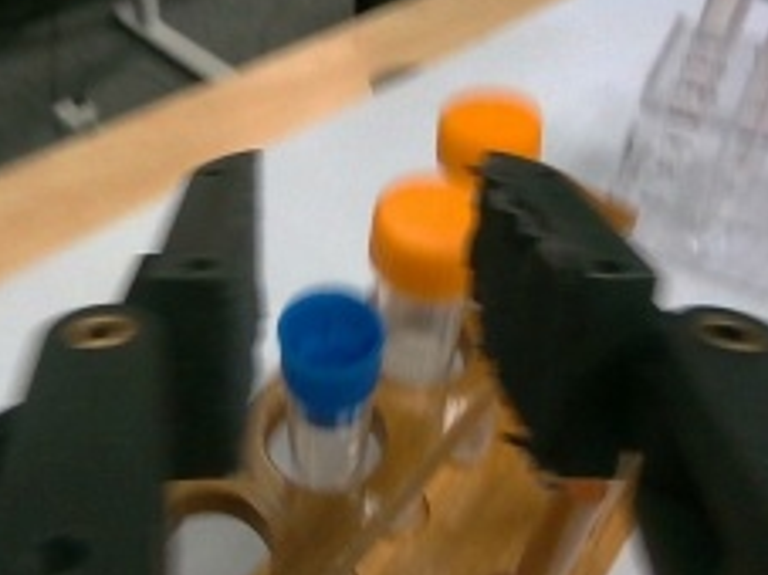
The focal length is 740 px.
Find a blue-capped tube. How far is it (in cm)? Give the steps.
Pixel: (333, 333)
Endpoints: (285, 388), (373, 388)
Size in the image = 373 - 285 = 88 px
Real size ≈ 1.3 cm
Distance from the camera = focal length · real size / size in the image = 740 · 1.3 / 88 = 10.9 cm
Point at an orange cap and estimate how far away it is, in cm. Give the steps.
Pixel: (424, 221)
Endpoints: (421, 177), (421, 299)
Size in the image = 299 - 177 = 122 px
Real size ≈ 2.2 cm
Distance from the camera = focal length · real size / size in the image = 740 · 2.2 / 122 = 13.3 cm
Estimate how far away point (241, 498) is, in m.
0.13
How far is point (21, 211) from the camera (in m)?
0.35
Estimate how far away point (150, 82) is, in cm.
166.4
